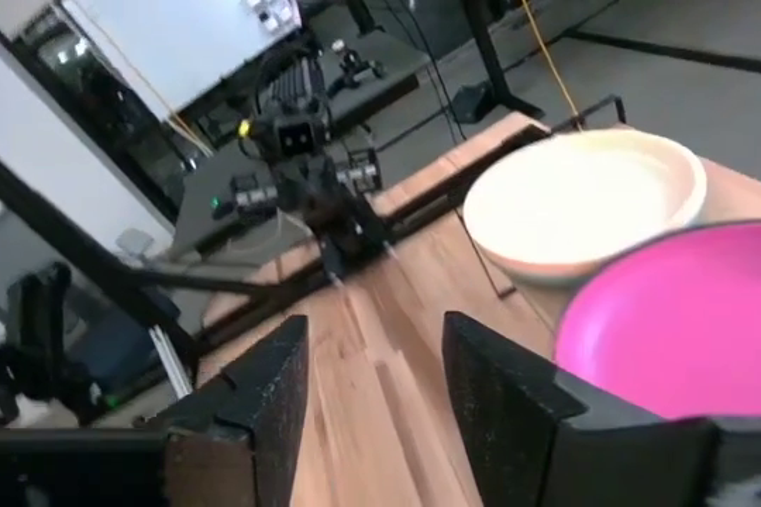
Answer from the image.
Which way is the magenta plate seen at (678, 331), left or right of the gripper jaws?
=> right
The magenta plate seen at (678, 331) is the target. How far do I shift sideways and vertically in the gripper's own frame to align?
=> right by 8.6 in / down by 3.9 in
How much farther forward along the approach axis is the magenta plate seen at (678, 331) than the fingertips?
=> 6.7 in
